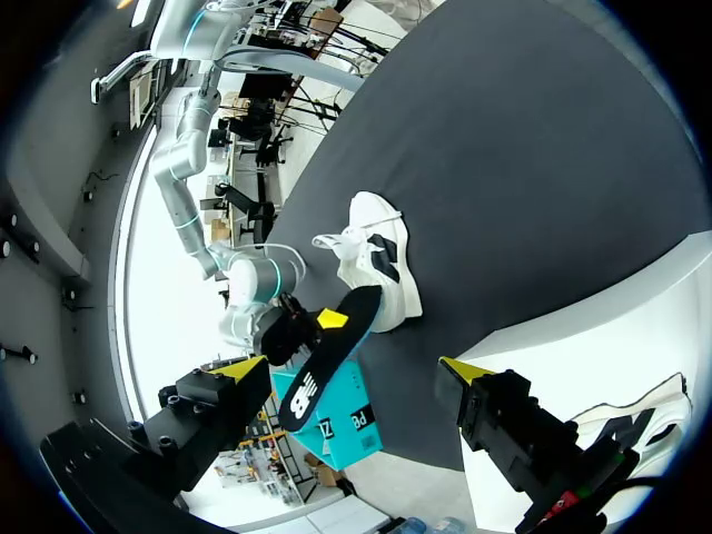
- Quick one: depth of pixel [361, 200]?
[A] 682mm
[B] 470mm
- [B]
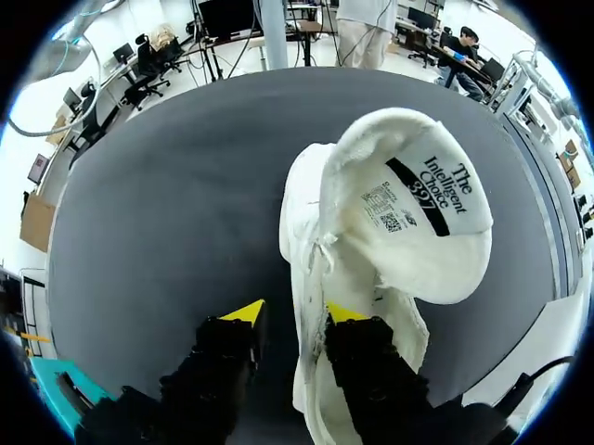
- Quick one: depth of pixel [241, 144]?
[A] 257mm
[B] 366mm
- [A]
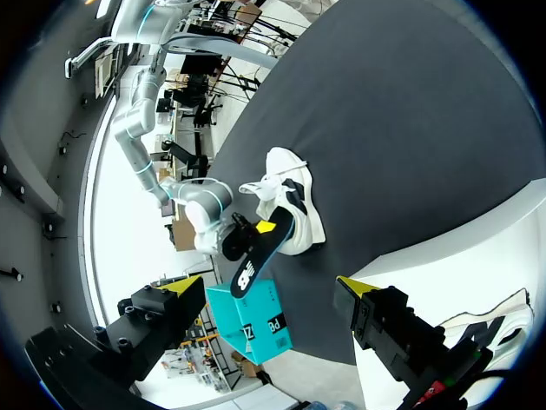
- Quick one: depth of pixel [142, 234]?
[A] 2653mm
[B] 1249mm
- [A]
